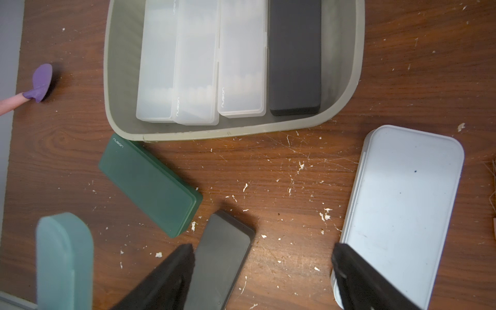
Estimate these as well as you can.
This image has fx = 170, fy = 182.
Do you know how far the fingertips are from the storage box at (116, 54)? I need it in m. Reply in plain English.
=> The distance from the fingertips to the storage box at (116, 54) is 0.358 m.
